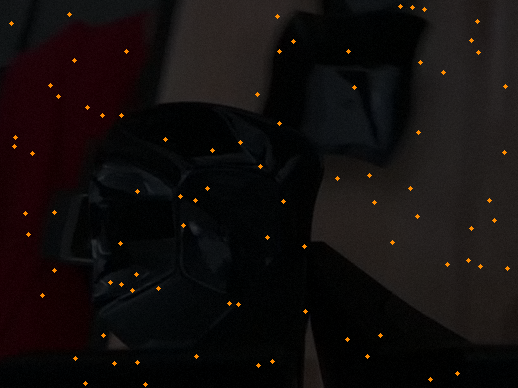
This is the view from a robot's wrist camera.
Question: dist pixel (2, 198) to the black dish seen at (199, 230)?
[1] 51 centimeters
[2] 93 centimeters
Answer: 1

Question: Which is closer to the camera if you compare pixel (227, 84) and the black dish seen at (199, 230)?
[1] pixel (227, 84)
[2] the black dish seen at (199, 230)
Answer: 2

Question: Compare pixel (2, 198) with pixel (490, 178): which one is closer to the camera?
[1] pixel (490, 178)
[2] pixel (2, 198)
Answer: 1

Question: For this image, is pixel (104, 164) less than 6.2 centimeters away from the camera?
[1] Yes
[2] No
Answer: 2

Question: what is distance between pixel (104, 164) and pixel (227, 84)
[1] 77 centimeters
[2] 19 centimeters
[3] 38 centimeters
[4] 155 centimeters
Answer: 2

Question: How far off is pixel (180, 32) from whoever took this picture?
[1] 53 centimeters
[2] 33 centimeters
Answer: 2

